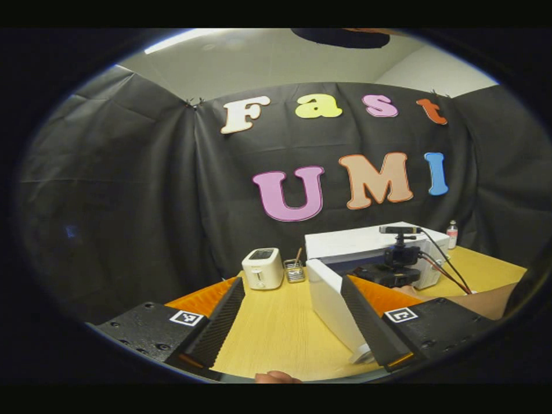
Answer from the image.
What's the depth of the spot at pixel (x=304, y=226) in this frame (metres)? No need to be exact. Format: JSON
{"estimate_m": 0.81}
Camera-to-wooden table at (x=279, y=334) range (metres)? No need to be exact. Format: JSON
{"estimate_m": 0.39}
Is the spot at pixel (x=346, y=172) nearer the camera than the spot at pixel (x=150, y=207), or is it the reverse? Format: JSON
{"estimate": "spot at pixel (x=150, y=207)"}
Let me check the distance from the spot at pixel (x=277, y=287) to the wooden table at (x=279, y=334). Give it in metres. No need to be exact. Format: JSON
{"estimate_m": 0.30}
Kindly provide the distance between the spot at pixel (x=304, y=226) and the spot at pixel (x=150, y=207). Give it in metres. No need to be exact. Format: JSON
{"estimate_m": 0.66}
